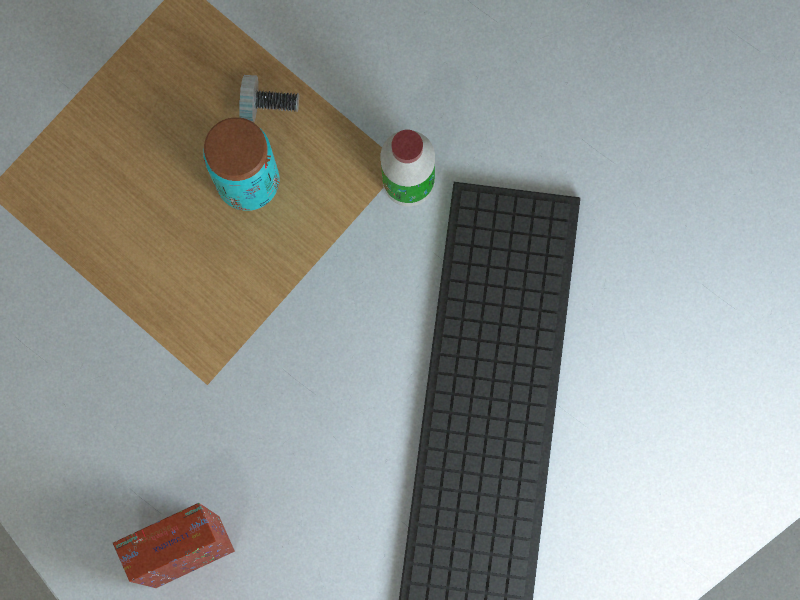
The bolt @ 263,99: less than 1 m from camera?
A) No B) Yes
A
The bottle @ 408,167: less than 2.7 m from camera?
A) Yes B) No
A
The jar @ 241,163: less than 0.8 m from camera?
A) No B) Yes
A
